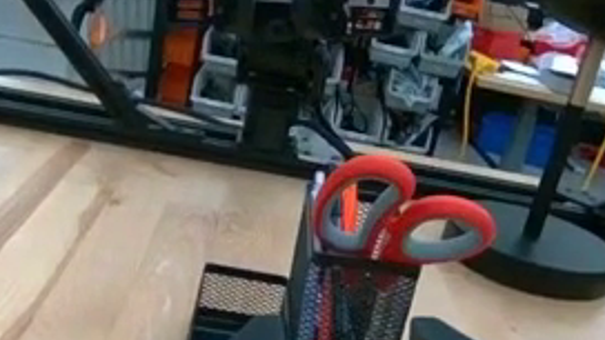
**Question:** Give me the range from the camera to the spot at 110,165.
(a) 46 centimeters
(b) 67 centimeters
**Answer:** b

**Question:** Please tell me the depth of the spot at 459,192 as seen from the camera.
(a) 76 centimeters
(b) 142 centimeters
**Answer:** a

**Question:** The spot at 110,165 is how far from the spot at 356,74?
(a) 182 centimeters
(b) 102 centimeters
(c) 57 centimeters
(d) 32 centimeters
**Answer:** a

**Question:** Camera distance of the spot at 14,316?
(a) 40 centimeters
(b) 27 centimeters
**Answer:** a

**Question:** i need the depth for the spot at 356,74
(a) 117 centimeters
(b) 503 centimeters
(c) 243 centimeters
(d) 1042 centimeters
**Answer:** c

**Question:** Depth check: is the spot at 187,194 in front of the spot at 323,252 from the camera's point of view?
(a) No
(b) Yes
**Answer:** a

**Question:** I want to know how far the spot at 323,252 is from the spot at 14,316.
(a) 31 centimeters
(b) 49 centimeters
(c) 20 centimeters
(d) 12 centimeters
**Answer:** c

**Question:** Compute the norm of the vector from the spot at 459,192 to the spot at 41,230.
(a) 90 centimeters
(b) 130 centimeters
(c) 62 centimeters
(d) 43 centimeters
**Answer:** d

